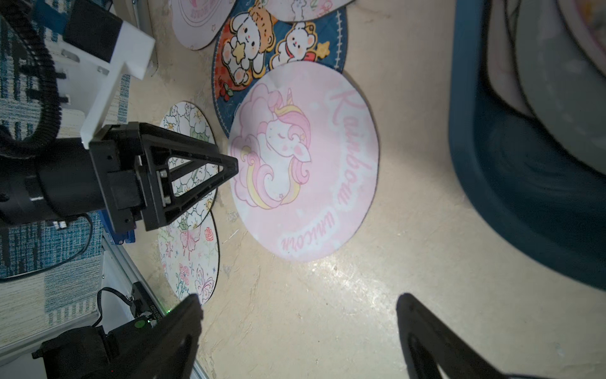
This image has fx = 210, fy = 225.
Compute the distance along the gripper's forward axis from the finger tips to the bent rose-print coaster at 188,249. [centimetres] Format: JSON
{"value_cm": 19.3}
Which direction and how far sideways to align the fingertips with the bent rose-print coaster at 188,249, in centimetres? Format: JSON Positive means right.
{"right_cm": -17.5}
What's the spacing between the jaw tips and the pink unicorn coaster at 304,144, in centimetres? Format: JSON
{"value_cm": 14.3}
